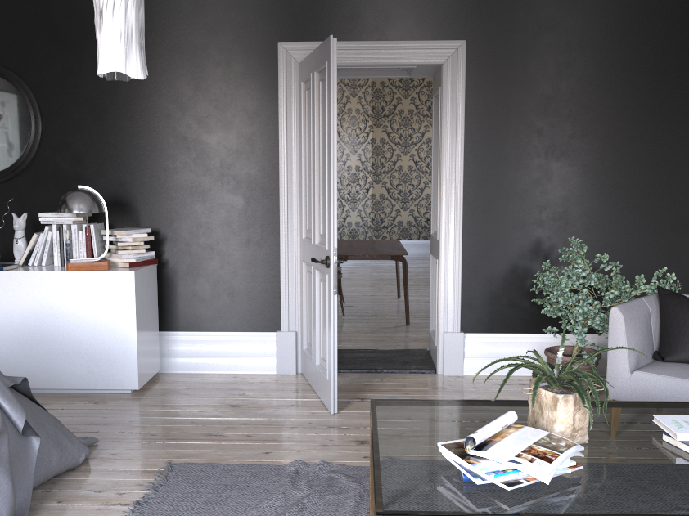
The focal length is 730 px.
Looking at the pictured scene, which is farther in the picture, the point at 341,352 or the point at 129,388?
the point at 341,352

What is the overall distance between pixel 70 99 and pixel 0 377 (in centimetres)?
269

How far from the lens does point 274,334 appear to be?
5669 millimetres

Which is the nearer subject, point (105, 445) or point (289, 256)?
point (105, 445)

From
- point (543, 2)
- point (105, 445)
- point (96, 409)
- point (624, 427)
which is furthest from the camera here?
point (543, 2)

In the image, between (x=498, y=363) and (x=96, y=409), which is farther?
(x=498, y=363)

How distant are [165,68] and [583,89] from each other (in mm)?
3128

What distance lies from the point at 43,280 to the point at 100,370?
732 mm

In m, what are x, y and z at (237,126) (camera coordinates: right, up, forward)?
(-0.81, 1.00, 5.51)

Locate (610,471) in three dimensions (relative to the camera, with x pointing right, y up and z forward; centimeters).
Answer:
(86, -69, 234)

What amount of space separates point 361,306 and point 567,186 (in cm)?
376

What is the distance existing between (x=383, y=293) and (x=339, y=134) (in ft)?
16.8

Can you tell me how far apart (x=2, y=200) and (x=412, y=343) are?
145 inches

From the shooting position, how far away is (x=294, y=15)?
542cm

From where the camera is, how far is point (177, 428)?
173 inches

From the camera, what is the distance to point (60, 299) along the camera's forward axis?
5.01 m

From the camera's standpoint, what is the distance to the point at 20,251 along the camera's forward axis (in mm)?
5309

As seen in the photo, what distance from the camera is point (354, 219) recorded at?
1438 centimetres

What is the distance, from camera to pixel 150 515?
323cm

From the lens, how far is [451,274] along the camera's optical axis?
559 cm

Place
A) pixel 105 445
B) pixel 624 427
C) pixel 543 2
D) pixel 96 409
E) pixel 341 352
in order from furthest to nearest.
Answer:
pixel 341 352, pixel 543 2, pixel 96 409, pixel 105 445, pixel 624 427

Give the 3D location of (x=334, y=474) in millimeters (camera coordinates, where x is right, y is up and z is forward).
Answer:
(-52, -1106, 3679)

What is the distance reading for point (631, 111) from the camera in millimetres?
5439
